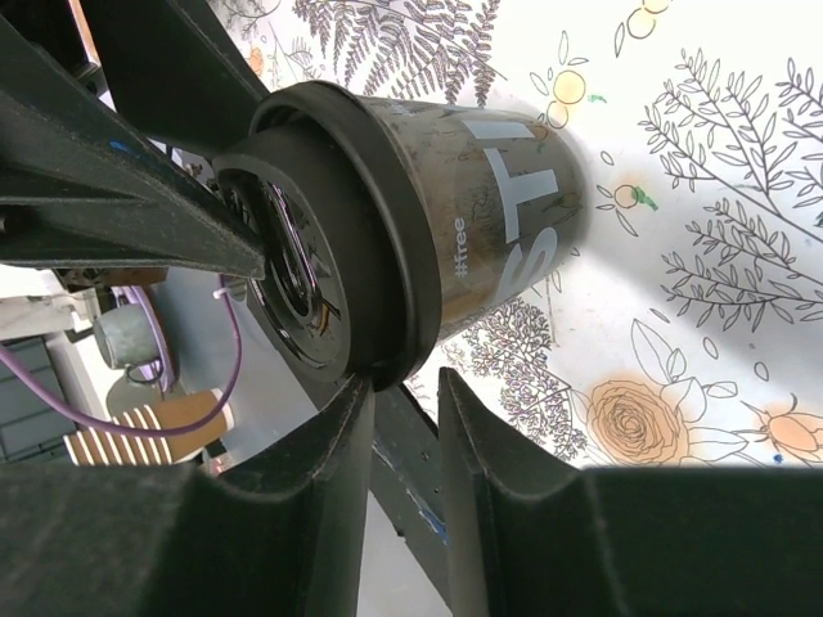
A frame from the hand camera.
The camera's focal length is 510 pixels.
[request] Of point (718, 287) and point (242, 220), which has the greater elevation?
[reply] point (242, 220)
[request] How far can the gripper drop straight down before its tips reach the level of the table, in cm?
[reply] 8.7 centimetres
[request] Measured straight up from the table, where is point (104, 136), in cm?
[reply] 14.0 centimetres
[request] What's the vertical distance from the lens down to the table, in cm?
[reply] 16.7 centimetres
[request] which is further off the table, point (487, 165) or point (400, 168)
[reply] point (400, 168)
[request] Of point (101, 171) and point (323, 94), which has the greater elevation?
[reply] point (101, 171)
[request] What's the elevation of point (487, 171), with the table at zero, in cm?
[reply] 5.8 centimetres
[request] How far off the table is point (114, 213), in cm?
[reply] 14.0 centimetres
